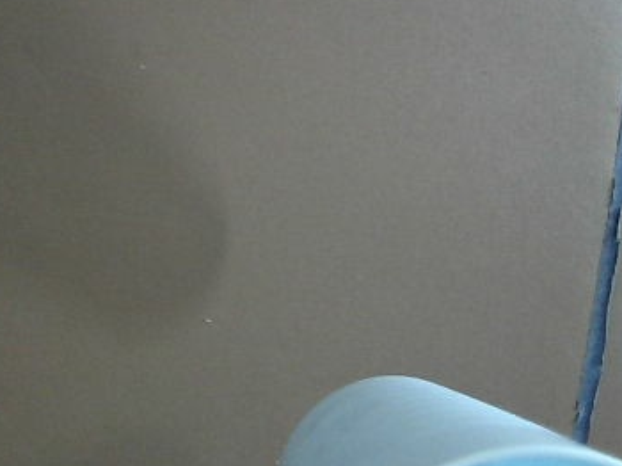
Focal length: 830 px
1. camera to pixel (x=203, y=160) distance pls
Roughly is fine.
28 centimeters
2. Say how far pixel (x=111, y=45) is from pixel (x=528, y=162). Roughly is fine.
17 centimeters
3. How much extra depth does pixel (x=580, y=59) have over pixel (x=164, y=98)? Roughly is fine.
6 centimeters
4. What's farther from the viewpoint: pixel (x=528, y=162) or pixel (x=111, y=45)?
pixel (x=528, y=162)
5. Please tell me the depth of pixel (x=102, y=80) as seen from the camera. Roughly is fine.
26 centimeters
